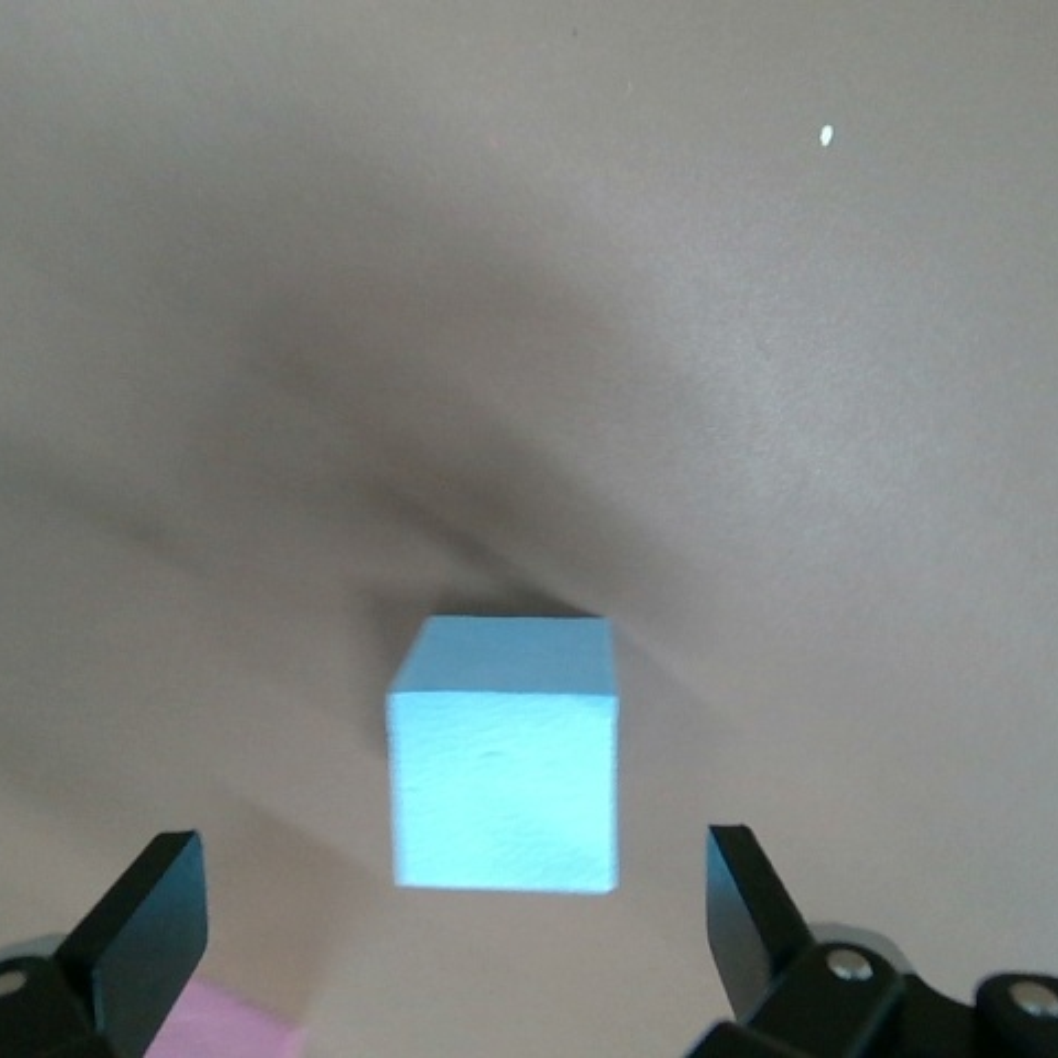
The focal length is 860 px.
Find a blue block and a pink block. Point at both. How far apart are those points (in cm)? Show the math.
Blue block: pixel (503, 704), depth ≈ 22.4 cm
Pink block: pixel (210, 1023), depth ≈ 31.0 cm
Gap in the image plane ≈ 17.3 cm
Depth gap = 31.0 - 22.4 = 8.6 cm
Straight-line distance = sqrt(gap in the image plane^2 + depth gap^2) = sqrt(17.3^2 + 8.6^2) = 19.3 cm
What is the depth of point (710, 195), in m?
0.24
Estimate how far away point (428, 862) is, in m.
0.24
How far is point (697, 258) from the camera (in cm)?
24.5
